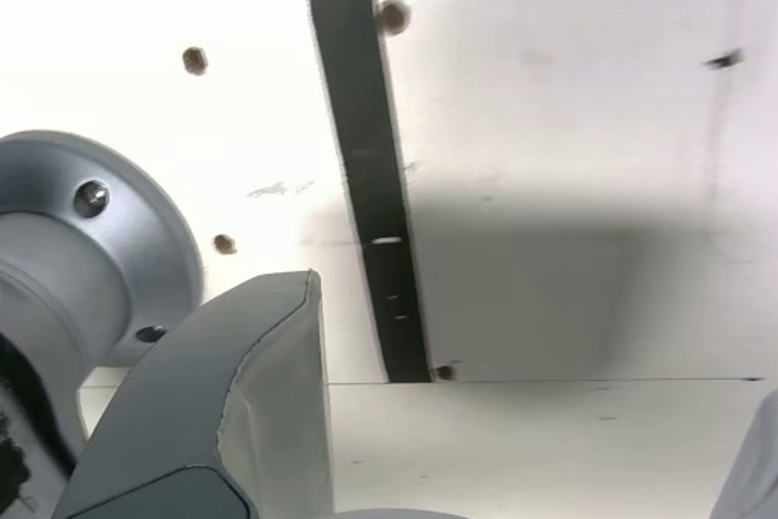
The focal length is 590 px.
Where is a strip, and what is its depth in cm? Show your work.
Position in the image: (373, 194)
Edge pixels: (348, 190), (403, 182)
Size in the image = √((403 − 348)² + (190 − 182)²) = 56 px
Real size ≈ 1.9 cm
Distance from the camera = focal length × real size ÷ size in the image = 590 × 1.9 ÷ 56 = 20.0 cm
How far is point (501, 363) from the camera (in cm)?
23.5
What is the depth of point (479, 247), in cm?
20.7
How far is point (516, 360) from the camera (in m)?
0.233
